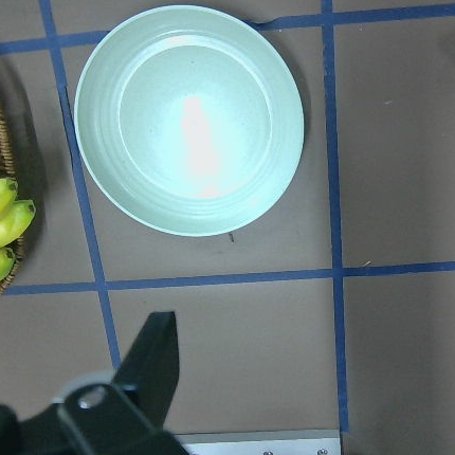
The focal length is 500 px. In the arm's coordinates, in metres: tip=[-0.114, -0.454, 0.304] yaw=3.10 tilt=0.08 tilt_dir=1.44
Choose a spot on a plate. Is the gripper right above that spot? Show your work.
Plate: at (188, 108)
Going straight down, the gripper lands at: (312, 147)
Offset right in the image ≈ -0.109 m
Offset up in the image ≈ 0.039 m
Image right, in the arm's axes = (cos(yaw), sin(yaw)) = (cos(3.10), sin(3.10)) = (-0.999, 0.042)
Image up, in the arm's axes = (-sin(yaw), cos(yaw)) = (-0.042, -0.999)
Move = offset right × image right + offset up × image up = -0.109 × (-0.999, 0.042) + 0.039 × (-0.042, -0.999) = (0.107, -0.044) m
Target = tip + move = (-0.114, -0.454) + (0.107, -0.044) = (-0.007, -0.498) m
Length of the move = √(0.107² + (-0.044)²) = 0.116 m
Lined up (within 0.02 m)? 0.116 ≥ 0.02, so no
